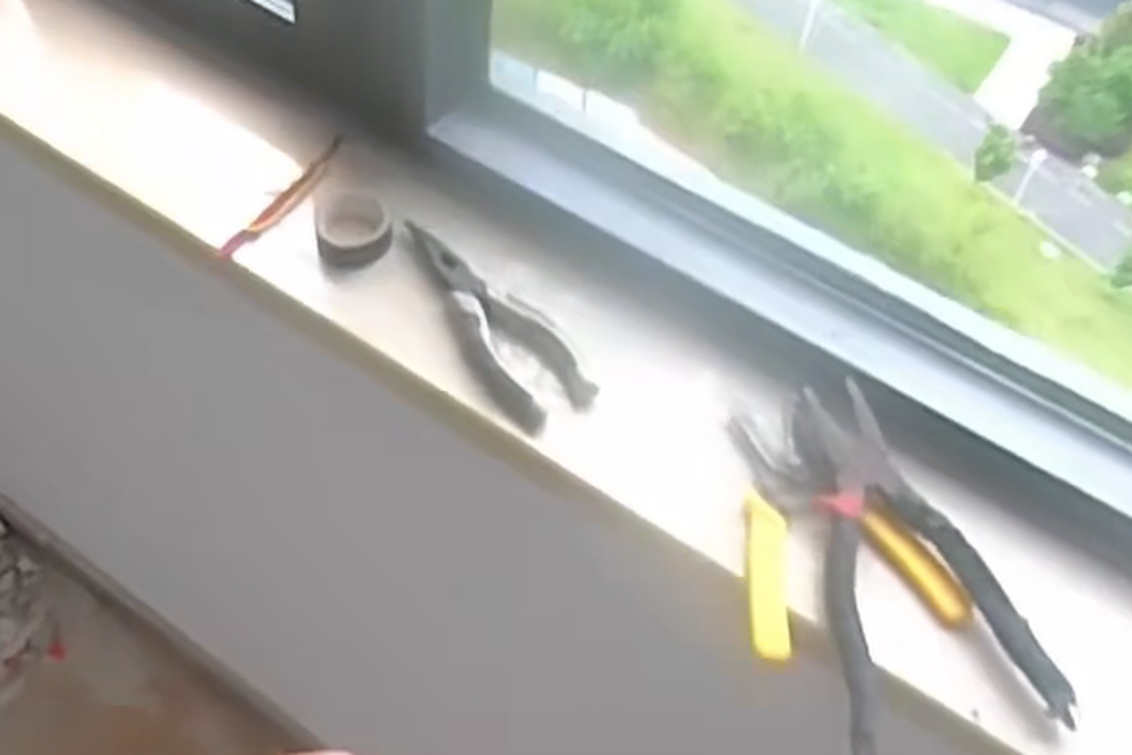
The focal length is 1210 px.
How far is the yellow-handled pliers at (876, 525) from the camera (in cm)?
62.4
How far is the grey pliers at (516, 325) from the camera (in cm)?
68.7
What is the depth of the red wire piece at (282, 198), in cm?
74.2
